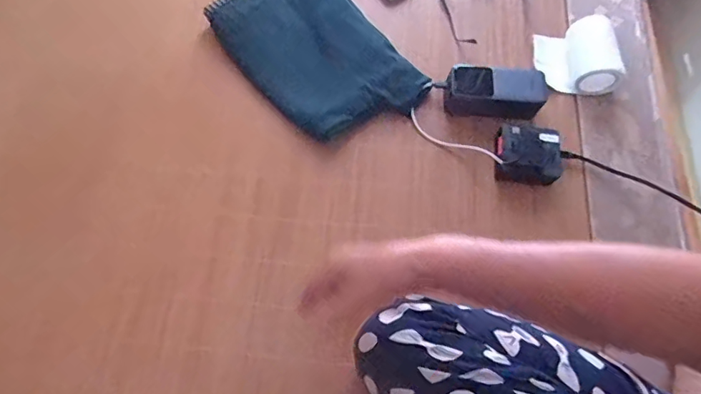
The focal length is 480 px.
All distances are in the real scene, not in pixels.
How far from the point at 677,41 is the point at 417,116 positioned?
3.204ft

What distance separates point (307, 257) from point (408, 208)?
152mm

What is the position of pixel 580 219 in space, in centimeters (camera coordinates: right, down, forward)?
(29.8, 2.9, 66.5)

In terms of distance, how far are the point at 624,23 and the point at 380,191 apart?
1.485 feet

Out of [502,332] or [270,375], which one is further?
[270,375]

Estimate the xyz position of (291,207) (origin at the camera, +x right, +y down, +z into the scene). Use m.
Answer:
(-0.081, 0.013, 0.648)

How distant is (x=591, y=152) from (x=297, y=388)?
50.5 centimetres

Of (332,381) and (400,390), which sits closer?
(400,390)

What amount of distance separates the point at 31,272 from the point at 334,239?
0.412m

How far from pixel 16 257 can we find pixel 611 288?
0.688m

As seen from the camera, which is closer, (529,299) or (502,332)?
(529,299)

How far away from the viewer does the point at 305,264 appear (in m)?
0.619

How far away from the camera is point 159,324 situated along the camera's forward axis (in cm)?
58.4

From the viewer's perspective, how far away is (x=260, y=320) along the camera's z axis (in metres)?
0.590

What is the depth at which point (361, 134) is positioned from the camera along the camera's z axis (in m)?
0.691

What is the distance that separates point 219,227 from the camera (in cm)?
64.0

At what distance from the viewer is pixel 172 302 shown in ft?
1.950

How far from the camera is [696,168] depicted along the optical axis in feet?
3.957

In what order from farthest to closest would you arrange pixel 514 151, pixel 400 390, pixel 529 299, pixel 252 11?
pixel 252 11 → pixel 514 151 → pixel 400 390 → pixel 529 299

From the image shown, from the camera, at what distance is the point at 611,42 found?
0.720 meters

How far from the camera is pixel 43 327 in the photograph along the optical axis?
589 mm

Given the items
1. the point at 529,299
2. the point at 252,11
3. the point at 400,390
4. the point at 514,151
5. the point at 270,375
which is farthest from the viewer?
the point at 252,11

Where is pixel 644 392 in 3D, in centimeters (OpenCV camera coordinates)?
(28.1, 18.9, 49.8)
